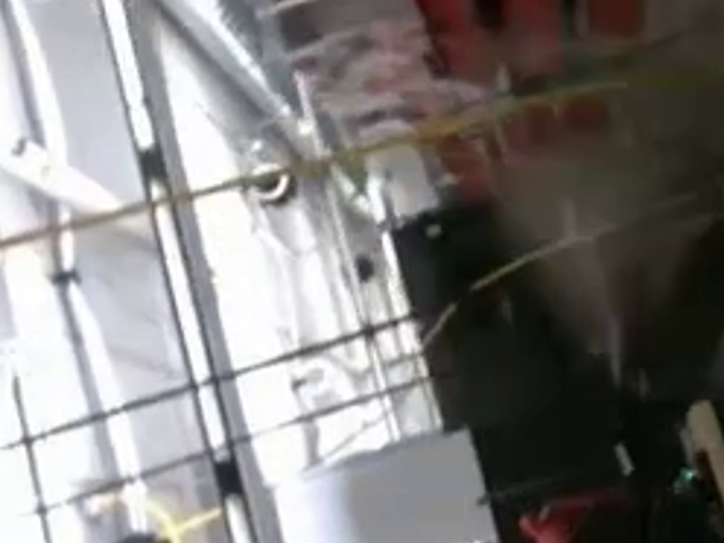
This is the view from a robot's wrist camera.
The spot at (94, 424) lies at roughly 9.4 ft from the camera.
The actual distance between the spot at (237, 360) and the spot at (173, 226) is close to 1.6 ft.
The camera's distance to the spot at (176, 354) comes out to 10.4 ft.
